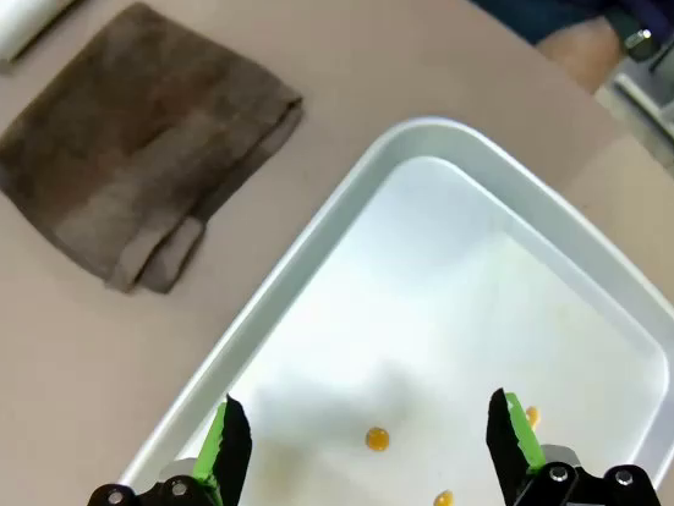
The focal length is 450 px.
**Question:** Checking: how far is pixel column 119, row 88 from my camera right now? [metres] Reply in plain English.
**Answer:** Pixel column 119, row 88 is at a depth of 0.272 m.

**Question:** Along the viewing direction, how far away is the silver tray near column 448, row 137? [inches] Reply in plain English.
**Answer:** Measured from the camera, the silver tray near column 448, row 137 is 10.1 in away.

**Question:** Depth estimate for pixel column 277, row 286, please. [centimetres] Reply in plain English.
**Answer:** Along the camera's viewing axis, pixel column 277, row 286 is 23.0 cm out.

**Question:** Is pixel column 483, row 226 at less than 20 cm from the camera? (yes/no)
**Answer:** No.

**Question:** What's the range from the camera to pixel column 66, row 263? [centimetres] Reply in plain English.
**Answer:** The estimated depth of pixel column 66, row 263 from the camera is 25.9 cm.

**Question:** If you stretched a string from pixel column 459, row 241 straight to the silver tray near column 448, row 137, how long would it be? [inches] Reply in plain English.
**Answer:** A straight line from pixel column 459, row 241 to the silver tray near column 448, row 137 would be 2.5 in long.

